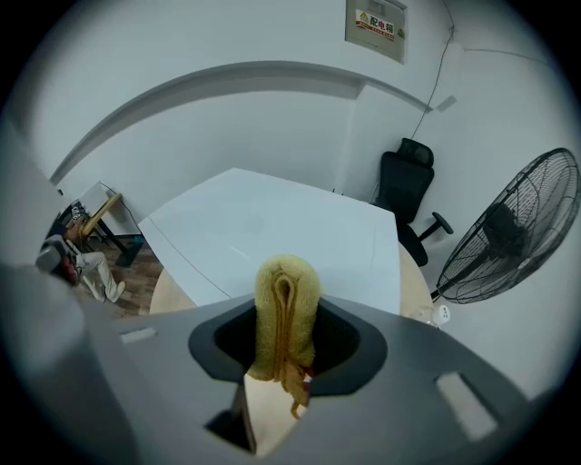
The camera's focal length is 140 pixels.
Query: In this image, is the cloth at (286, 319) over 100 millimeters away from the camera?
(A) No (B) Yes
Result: A
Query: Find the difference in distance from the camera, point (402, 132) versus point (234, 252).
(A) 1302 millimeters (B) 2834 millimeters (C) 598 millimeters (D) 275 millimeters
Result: C
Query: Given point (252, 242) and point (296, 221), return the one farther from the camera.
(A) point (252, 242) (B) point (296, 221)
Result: B
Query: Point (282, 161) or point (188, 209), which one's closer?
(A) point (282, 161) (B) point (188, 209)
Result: B
